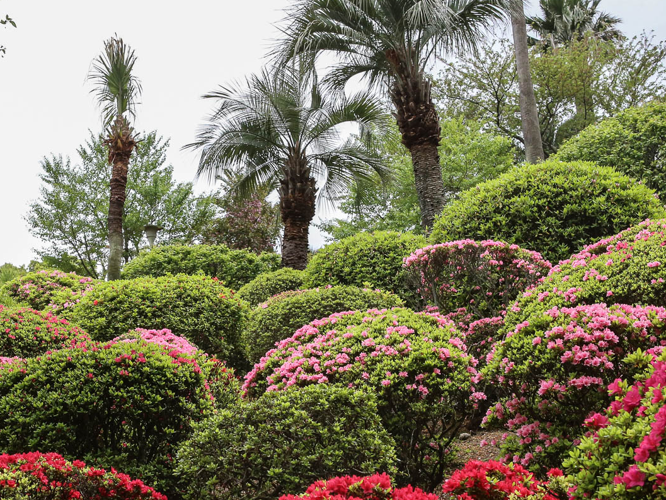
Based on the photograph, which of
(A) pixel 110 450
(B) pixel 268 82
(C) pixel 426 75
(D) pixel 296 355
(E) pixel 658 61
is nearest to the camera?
(A) pixel 110 450

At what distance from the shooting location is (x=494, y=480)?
11.5 ft

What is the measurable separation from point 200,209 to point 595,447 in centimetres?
3320

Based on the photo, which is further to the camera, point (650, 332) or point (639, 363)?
point (650, 332)

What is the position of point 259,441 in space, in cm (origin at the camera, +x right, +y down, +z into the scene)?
(-49, 129, 430)

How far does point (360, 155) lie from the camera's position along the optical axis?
18858 mm

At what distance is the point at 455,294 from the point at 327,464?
18.3 feet

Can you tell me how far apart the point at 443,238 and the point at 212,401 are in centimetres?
608

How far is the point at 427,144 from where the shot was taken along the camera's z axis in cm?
1477

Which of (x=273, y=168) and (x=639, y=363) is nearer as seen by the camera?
(x=639, y=363)

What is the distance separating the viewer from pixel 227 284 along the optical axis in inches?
721

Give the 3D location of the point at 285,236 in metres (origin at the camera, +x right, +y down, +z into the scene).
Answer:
(-1.36, -0.35, 18.26)

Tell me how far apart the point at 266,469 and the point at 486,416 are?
6.88 ft

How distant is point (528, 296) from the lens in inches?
279

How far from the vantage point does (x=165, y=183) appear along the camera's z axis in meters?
34.1

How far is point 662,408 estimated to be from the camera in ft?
8.40

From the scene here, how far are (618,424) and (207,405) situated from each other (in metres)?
3.34

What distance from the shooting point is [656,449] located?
2521 mm

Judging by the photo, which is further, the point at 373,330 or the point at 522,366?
the point at 373,330

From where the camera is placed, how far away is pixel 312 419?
456cm

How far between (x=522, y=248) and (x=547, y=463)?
4279 mm

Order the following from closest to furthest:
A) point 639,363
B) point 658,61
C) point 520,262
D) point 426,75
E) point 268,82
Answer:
point 639,363, point 520,262, point 426,75, point 268,82, point 658,61

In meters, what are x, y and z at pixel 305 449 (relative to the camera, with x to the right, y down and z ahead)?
(-0.19, 1.35, 4.34)
